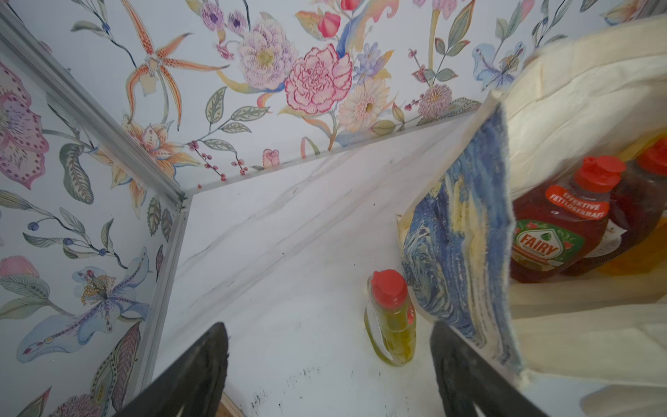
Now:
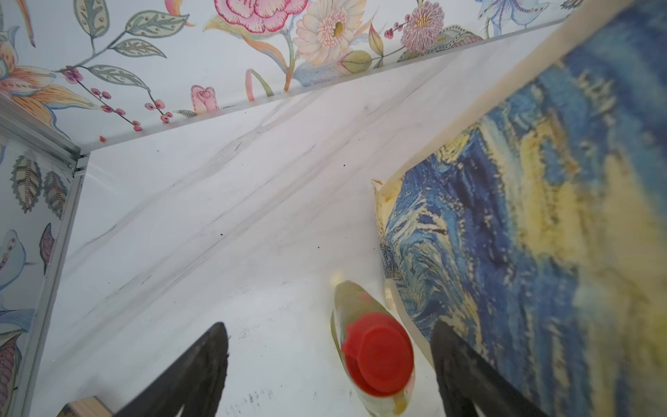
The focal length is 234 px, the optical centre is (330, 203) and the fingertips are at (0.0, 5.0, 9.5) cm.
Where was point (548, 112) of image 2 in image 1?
[461, 172]
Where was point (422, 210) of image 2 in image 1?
[422, 227]
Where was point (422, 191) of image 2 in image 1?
[423, 216]
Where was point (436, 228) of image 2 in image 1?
[426, 234]
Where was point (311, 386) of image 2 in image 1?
[348, 365]
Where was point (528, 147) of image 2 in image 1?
[456, 188]
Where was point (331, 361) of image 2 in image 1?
[364, 349]
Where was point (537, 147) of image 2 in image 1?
[458, 187]
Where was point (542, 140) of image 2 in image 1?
[460, 184]
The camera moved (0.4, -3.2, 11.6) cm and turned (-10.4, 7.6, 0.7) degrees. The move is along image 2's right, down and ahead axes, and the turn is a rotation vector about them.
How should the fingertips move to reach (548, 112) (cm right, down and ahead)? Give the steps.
Same point in image 1: (461, 172)
Lens distortion: small
Corrected for the turn = (461, 172) rotated by (10.4, -7.6, -0.7) degrees = (426, 129)
Parallax in x = 426 − 548 = -122 px
Pixels from centre = 426 − 330 = 96 px
Depth = (focal length × move right − pixels from centre × move ahead) / parallax = (234 × 0.4 − 96 × 11.6) / (-122) = (93.6 − 1113.6) / (-122) = -1020 / (-122) = 8.4 cm
Right of the camera ≈ 7.8 cm
Down from the camera ≈ -3.0 cm
Offset = (right, down, depth) − fingertips = (7.8, -3.0, 8.4) − (0.0, 5.0, 9.5) = (7.8, -8.0, -1.1) cm
Would closing now pinch that exact spot? no
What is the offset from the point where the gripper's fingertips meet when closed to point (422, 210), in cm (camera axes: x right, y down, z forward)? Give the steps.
Same point in image 1: (422, 227)
Lens distortion: small
Corrected for the turn = (422, 227) rotated by (10.4, -7.6, -0.7) degrees = (388, 183)
Parallax in x = 388 − 422 = -34 px
Pixels from centre = 388 − 330 = 58 px
Depth = (focal length × move right − pixels from centre × move ahead) / parallax = (234 × 0.4 − 58 × 11.6) / (-34) = (93.6 − 672.8) / (-34) = -579.2 / (-34) = 17.0 cm
Right of the camera = (x − centre x) × depth / focal length = (422 − 330) × 17.0 / 234 = 6.7 cm
Down from the camera = (y − centre y) × depth / focal length = (210 − 203) × 17.0 / 234 = 0.5 cm
Offset = (right, down, depth) − fingertips = (6.7, 0.5, 17.0) − (0.0, 5.0, 9.5) = (6.7, -4.5, 7.5) cm
Would closing now pinch that exact spot? no
